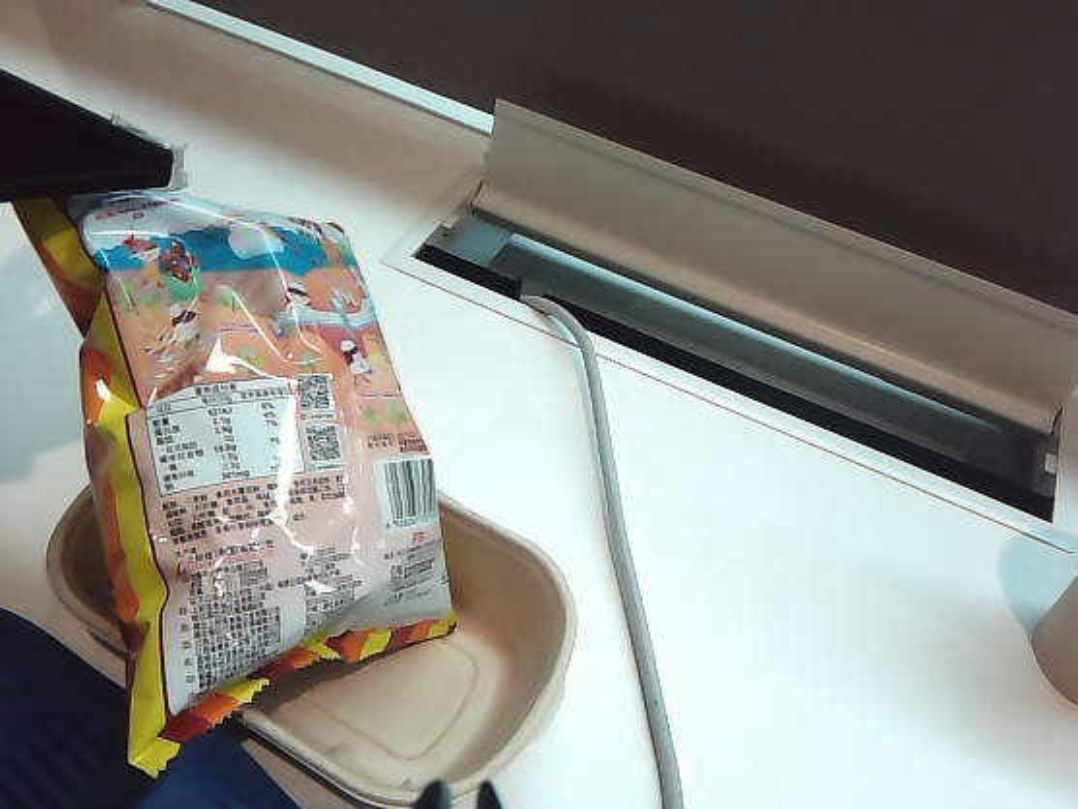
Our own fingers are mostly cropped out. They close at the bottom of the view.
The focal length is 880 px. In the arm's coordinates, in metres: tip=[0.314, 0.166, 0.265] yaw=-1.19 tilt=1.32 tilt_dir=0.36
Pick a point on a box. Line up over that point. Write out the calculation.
Box: pixel (509, 641)
Spot straight below the gripper: below the image
Error right in the image ~ 0.012 m
Error up in the image ~ 0.150 m
Image right, in the arm's axes = (cos(yaw), sin(yaw)) = (cos(-1.19), sin(-1.19)) = (0.372, -0.928)
Image up, in the arm's axes = (-sin(yaw), cos(yaw)) = (0.928, 0.372)
Move = error right * image right + error up * image up = 0.012 * (0.372, -0.928) + 0.150 * (0.928, 0.372) = (0.144, 0.045) m
Goal = tip + move = (0.314, 0.166) + (0.144, 0.045) = (0.458, 0.211) m
Length of the move = sqrt(0.144**2 + 0.045**2) = 0.151 m
Lined up already (within 0.02 m)? 0.151 >= 0.02, so no
